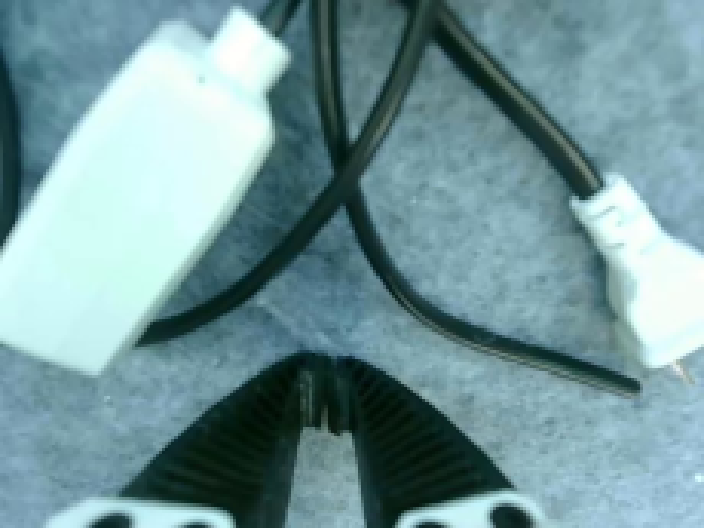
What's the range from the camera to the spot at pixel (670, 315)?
From the lens, the spot at pixel (670, 315) is about 105 millimeters away.
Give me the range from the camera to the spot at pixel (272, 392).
The spot at pixel (272, 392) lies at roughly 106 millimeters from the camera.
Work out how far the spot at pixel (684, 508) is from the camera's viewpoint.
The camera sees the spot at pixel (684, 508) at a depth of 147 millimeters.
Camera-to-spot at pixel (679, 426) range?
The photo places the spot at pixel (679, 426) at a depth of 132 millimeters.
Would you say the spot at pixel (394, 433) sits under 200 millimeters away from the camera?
yes
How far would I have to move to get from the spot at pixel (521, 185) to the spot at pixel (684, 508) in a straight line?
In the real scene, the spot at pixel (521, 185) and the spot at pixel (684, 508) are separated by 116 millimeters, point to point.
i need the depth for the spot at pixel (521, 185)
Along the camera's viewing axis, the spot at pixel (521, 185) is 108 millimeters out.
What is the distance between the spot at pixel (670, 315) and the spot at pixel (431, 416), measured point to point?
Between the spot at pixel (670, 315) and the spot at pixel (431, 416), the distance is 55 millimeters.
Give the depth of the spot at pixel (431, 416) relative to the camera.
Measured from the camera, the spot at pixel (431, 416) is 100 millimeters away.
